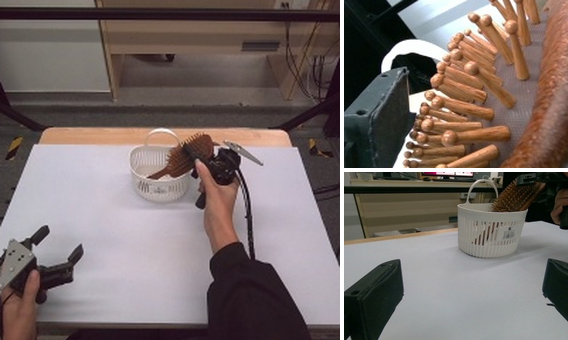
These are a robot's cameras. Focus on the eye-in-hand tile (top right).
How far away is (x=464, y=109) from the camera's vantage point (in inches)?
2.60

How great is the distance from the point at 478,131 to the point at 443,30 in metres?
1.56

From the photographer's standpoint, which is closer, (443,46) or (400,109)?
(400,109)

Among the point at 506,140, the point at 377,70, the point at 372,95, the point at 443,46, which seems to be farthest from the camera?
the point at 443,46

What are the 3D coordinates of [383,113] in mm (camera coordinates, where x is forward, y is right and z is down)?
(76, -21, 9)

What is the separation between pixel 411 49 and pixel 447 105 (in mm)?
98

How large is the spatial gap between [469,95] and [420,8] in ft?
5.11

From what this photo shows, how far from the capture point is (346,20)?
4.616ft

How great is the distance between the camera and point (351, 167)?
0.07 metres

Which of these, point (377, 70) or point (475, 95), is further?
point (377, 70)

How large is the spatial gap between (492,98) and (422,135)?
22 mm

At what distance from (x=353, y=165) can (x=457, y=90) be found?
1.36 inches

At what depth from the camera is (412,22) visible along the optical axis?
5.346 ft

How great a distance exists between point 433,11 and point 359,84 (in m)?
0.60

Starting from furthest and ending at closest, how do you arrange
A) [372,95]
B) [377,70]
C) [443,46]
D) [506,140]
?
[443,46]
[377,70]
[372,95]
[506,140]

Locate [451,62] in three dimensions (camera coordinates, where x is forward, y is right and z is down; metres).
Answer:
(0.072, -0.001, -0.006)

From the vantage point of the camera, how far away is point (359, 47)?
1.45m

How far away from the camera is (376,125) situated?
0.07m

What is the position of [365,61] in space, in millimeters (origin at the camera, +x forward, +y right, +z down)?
(1473, -519, -133)

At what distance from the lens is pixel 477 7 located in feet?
4.54

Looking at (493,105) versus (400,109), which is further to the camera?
(400,109)

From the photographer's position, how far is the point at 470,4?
1386 millimetres

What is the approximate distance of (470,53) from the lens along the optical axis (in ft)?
0.23
